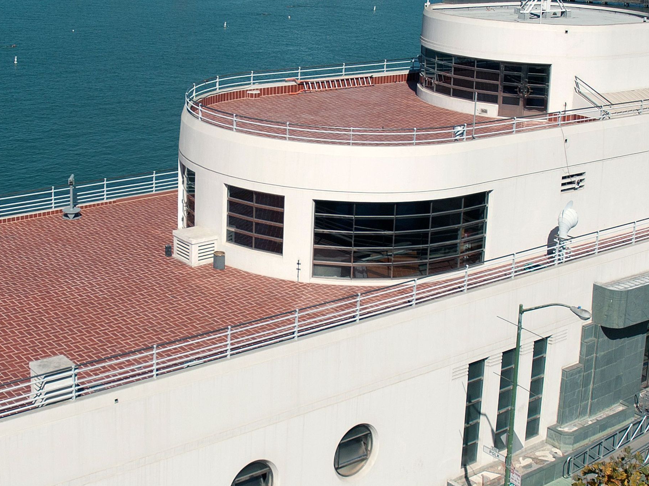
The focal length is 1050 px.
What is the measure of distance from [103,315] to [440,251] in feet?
31.9

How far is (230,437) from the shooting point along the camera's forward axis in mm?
23624

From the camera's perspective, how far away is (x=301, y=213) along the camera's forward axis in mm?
29235

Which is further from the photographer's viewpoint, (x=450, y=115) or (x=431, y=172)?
(x=450, y=115)

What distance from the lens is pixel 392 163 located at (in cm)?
2880

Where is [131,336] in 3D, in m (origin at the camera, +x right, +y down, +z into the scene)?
(-4.60, 2.24, 24.93)

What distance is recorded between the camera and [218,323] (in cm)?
2591

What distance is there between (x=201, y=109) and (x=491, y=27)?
401 inches

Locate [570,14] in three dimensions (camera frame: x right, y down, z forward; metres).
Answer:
(9.03, -8.39, 39.46)

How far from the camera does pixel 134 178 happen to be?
35639 mm

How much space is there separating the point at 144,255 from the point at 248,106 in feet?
24.0

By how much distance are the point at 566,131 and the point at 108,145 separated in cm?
5193

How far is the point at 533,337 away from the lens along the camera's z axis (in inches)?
1178

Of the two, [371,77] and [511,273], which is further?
[371,77]

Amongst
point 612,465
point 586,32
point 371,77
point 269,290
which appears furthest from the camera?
point 371,77

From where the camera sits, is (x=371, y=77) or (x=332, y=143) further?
(x=371, y=77)

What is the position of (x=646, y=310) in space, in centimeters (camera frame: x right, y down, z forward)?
(953, 202, 3154)

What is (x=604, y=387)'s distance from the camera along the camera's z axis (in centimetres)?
3262

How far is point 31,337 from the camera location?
24.7m

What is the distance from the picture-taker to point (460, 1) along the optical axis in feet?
143

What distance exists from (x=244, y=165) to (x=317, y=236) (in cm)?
287

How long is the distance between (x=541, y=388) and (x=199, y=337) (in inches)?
467

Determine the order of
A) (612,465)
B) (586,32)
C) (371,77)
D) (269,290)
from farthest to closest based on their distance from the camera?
(371,77)
(586,32)
(269,290)
(612,465)
